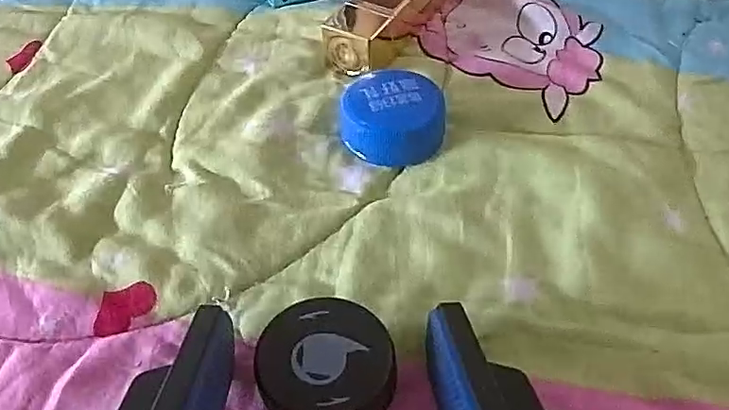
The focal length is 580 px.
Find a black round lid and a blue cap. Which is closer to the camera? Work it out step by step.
Black round lid: pixel (327, 368), depth ~ 11.2 cm
Blue cap: pixel (395, 109), depth ~ 15.8 cm
Comparison: 11.2 < 15.8
Answer: black round lid
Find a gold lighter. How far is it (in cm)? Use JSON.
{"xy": [369, 27], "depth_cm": 17.9}
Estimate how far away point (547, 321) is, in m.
0.127
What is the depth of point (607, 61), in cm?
18.9
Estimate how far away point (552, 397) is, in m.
0.115
